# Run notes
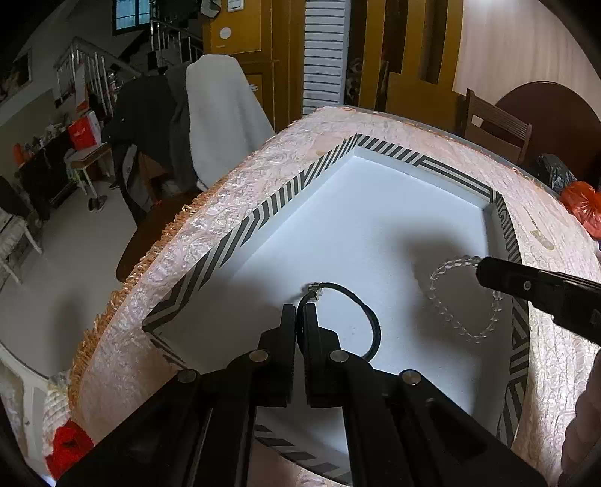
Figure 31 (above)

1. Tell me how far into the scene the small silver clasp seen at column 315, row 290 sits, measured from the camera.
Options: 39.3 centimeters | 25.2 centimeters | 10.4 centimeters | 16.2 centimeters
16.2 centimeters
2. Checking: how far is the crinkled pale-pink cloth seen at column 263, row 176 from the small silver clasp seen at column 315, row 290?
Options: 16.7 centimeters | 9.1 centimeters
16.7 centimeters
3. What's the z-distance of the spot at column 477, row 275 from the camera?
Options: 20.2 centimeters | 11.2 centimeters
11.2 centimeters
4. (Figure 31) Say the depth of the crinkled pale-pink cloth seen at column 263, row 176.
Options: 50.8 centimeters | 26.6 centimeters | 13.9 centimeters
26.6 centimeters
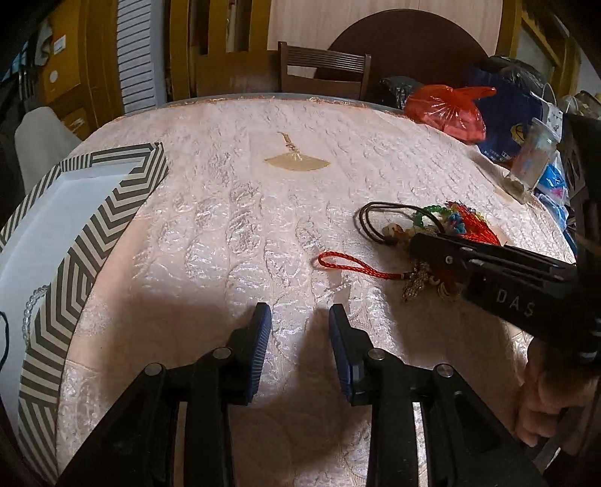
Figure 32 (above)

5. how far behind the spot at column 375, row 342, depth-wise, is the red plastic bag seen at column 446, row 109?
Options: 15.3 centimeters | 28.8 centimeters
28.8 centimeters
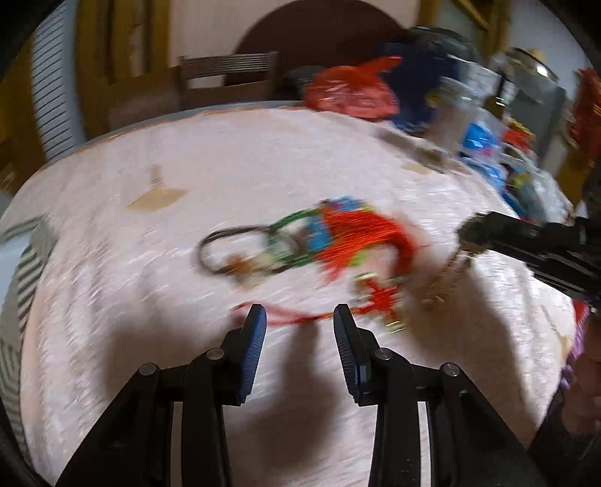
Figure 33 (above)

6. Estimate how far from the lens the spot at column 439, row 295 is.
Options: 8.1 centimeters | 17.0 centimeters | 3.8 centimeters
17.0 centimeters
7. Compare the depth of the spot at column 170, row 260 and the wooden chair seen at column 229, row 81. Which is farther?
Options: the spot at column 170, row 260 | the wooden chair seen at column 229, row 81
the wooden chair seen at column 229, row 81
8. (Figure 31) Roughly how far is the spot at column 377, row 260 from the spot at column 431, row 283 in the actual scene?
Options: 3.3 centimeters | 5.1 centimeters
5.1 centimeters
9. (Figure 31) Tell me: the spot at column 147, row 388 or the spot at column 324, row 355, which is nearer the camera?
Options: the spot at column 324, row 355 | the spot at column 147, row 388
the spot at column 324, row 355
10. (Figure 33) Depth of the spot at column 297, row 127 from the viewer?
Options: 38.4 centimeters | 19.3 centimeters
38.4 centimeters
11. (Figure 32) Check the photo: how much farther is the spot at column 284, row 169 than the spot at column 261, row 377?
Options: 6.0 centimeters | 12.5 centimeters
12.5 centimeters
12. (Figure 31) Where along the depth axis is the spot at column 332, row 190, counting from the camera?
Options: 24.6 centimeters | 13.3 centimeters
24.6 centimeters
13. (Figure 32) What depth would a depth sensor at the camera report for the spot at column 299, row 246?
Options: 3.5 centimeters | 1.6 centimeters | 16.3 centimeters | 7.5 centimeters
16.3 centimeters
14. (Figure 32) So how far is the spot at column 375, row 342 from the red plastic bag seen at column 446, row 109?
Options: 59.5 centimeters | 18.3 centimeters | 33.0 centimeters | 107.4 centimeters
59.5 centimeters
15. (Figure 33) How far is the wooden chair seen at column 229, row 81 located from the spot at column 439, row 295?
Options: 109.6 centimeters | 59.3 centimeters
109.6 centimeters
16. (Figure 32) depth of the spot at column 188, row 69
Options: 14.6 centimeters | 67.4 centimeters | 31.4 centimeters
67.4 centimeters
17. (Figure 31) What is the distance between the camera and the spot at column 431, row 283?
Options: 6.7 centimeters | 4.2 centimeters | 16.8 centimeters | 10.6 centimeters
16.8 centimeters
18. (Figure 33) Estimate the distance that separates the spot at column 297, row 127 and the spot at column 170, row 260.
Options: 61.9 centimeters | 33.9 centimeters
33.9 centimeters
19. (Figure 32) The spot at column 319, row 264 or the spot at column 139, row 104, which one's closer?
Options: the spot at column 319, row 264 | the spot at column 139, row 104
the spot at column 319, row 264
